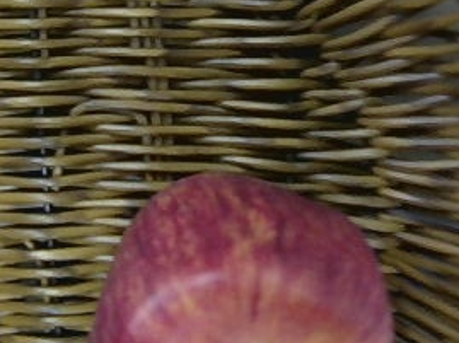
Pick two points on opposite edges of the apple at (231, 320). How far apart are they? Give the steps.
True size ~ 5.8 cm
Endpoints: (94, 320), (391, 320)
Size in pixels = 391 - 94 = 297 px
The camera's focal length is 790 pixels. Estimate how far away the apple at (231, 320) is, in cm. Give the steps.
Distance = focal length * true size / size in pixels = 790 * 5.8 / 297 = 15.4 cm
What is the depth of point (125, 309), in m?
0.149
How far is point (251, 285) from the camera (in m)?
0.141
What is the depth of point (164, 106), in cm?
19.5
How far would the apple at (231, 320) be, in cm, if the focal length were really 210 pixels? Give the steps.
Distance = focal length * true size / size in pixels = 210 * 5.8 / 297 = 4.1 cm
